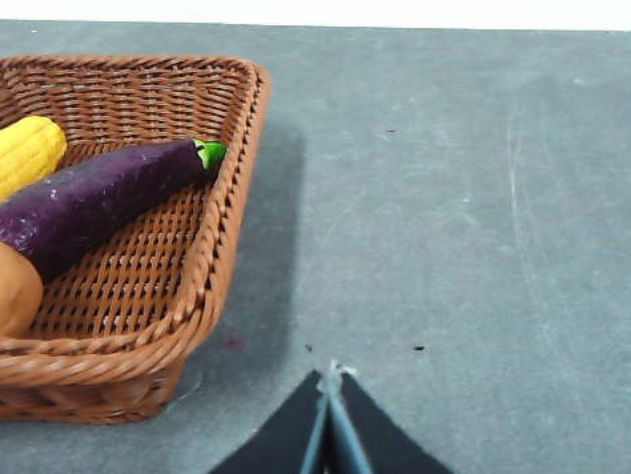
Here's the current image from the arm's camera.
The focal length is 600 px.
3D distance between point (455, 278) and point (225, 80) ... 204 mm
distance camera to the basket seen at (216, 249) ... 242 mm
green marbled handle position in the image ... can't see any green marbled handle
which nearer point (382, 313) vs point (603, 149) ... point (382, 313)
